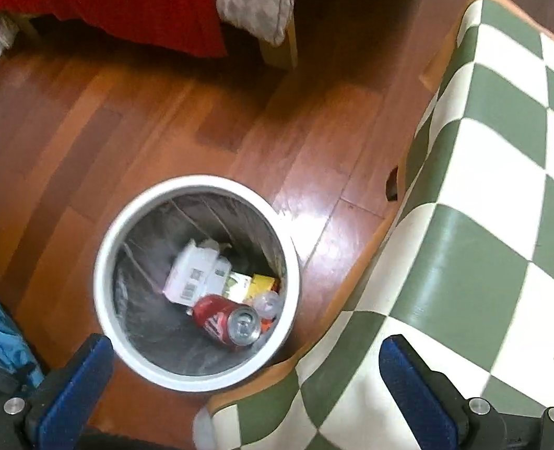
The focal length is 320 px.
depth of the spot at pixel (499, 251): 15.5 centimetres
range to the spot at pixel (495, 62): 19.8 centimetres
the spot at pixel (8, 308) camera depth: 60.6 centimetres
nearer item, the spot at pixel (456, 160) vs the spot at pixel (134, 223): the spot at pixel (456, 160)
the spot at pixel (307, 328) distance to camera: 54.6 centimetres
